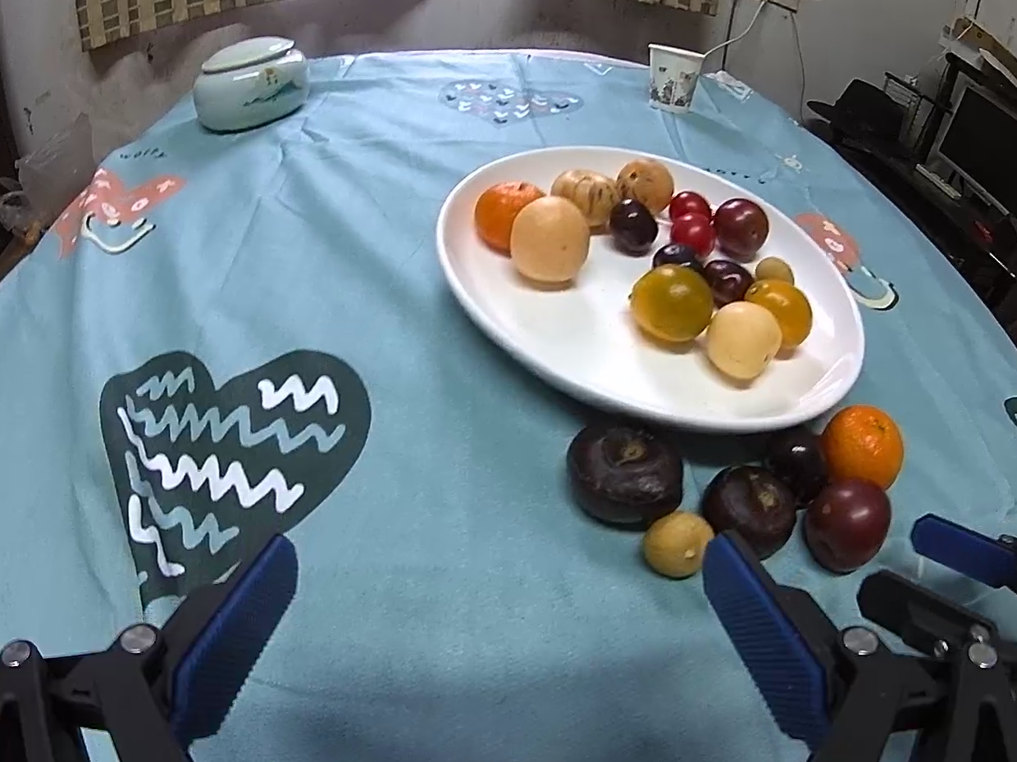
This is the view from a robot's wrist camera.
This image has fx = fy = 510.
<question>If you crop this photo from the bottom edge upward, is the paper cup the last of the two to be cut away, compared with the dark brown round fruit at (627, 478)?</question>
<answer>yes</answer>
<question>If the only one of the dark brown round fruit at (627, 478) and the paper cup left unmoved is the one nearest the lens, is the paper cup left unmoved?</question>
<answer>no</answer>
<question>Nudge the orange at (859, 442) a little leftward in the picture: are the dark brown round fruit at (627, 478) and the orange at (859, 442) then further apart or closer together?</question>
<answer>closer together</answer>
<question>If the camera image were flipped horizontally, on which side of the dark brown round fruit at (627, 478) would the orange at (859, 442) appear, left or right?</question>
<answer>left</answer>
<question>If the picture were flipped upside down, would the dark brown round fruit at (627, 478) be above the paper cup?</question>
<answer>yes</answer>
